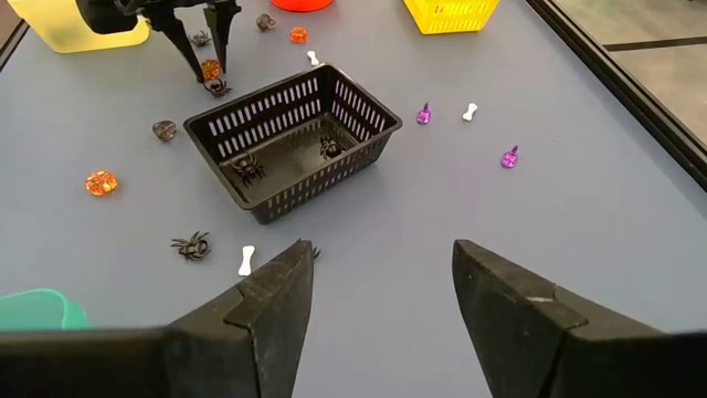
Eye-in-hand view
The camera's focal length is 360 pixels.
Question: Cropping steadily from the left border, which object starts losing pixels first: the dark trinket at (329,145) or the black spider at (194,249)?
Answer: the black spider

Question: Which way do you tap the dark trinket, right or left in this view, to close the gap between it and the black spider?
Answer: left

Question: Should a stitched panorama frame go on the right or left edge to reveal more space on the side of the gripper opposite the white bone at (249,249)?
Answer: right

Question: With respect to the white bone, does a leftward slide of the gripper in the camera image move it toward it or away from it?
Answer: toward it

